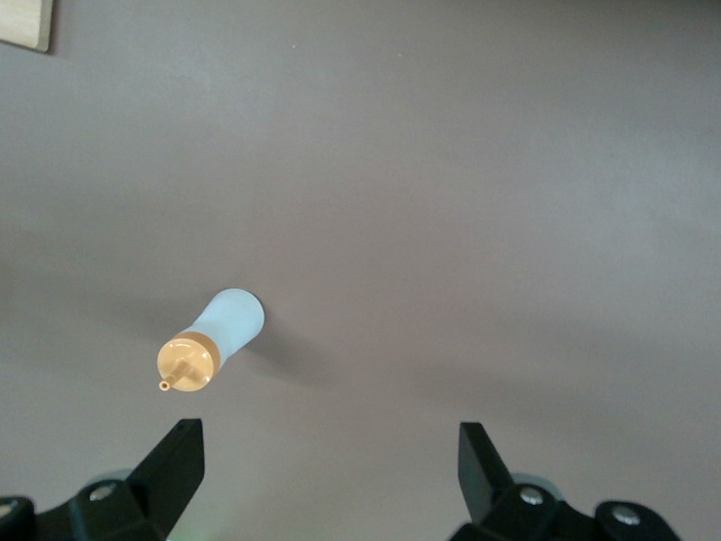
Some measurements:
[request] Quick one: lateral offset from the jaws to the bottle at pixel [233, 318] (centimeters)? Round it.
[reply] 13cm left
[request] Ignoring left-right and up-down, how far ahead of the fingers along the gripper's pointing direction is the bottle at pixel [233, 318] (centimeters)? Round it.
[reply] About 31cm
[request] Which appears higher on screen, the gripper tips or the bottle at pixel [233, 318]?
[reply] The bottle at pixel [233, 318]
